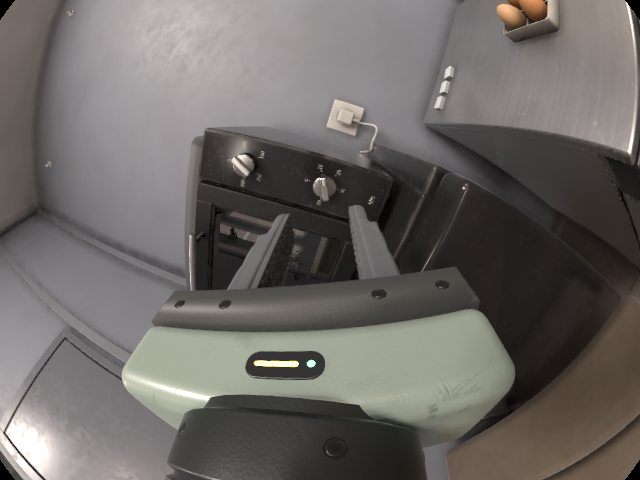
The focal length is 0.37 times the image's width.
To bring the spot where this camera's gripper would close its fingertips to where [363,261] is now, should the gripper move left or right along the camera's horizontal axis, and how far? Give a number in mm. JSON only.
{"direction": "right", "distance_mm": 19}

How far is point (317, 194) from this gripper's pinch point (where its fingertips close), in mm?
120

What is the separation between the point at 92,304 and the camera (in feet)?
1.71

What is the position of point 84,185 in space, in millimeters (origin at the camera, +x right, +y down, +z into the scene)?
(-1090, -252, 667)

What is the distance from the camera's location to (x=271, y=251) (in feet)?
0.42

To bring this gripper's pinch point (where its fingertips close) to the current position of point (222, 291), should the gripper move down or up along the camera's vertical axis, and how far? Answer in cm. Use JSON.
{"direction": "down", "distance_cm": 3.2}

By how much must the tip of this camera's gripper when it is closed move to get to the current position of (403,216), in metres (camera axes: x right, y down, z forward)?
(0.105, -0.017, 0.099)

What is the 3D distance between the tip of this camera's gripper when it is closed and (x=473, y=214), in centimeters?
14.3

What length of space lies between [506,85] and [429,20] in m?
0.43

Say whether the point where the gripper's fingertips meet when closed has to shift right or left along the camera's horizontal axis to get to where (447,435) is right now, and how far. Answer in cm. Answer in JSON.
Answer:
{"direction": "right", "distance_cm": 3.6}

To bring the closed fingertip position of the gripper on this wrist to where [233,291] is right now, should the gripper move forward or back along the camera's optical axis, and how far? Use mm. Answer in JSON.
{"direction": "back", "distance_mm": 106}

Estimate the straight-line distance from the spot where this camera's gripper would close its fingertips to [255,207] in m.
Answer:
0.17

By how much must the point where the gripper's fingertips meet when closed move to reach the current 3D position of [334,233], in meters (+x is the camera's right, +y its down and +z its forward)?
(0.020, 0.004, 0.149)

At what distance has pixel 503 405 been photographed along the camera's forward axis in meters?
0.45

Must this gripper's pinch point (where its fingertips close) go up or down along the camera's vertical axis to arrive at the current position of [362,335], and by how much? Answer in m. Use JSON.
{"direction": "down", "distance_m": 0.036}

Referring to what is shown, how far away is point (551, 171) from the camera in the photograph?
0.27 metres

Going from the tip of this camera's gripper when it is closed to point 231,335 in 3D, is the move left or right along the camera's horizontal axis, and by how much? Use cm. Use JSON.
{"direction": "left", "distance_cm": 2.6}

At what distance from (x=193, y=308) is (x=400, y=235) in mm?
255

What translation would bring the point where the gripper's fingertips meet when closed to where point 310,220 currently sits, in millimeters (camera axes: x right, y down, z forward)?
(-14, -14, 141)

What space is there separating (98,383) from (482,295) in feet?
2.80
